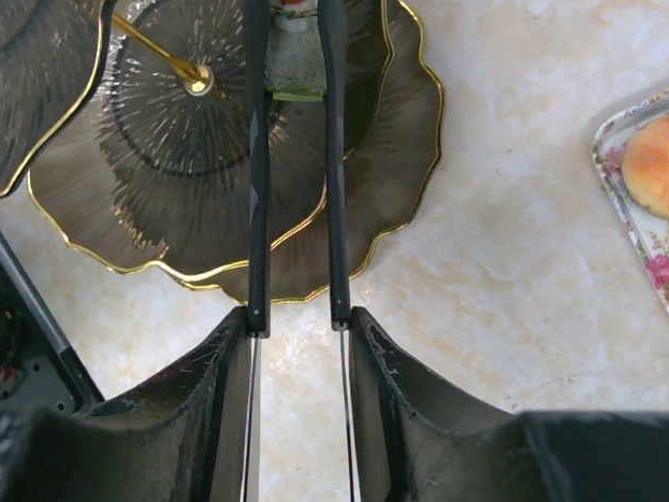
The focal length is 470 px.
Check whether the distance from the camera to the point at (3, 104) is below 70 mm. (yes/no)
No
Is the camera more than 170 mm away from the point at (320, 393)? (yes/no)
Yes
What depth does the camera see the point at (117, 402) at? Use millimeters.
73 mm
closer one? the point at (521, 199) / the point at (287, 75)
The point at (287, 75)
The point at (157, 94) further away than the point at (599, 285)? (yes/no)
No
How far do you reckon the point at (117, 402) is from the point at (320, 393)? Use millimeters.
284 mm
